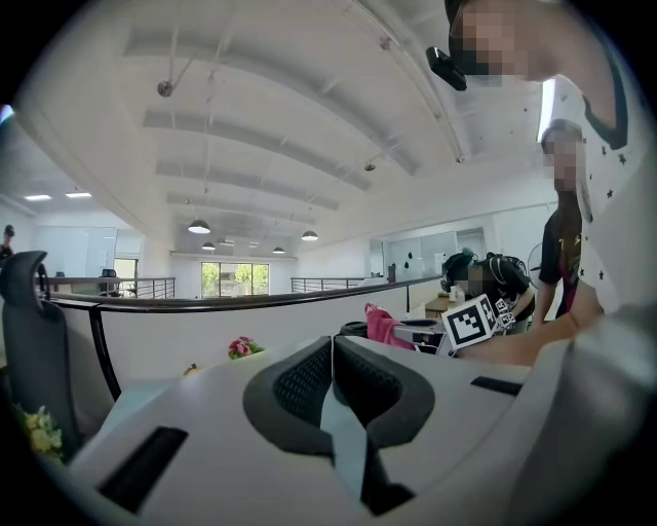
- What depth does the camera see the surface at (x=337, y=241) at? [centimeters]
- 525.1cm.
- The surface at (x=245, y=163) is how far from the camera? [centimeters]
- 296.4cm.
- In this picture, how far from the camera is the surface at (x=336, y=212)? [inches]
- 209.5in.
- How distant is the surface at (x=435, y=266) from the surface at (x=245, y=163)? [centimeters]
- 581.4cm.
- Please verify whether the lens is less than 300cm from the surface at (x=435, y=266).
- No.
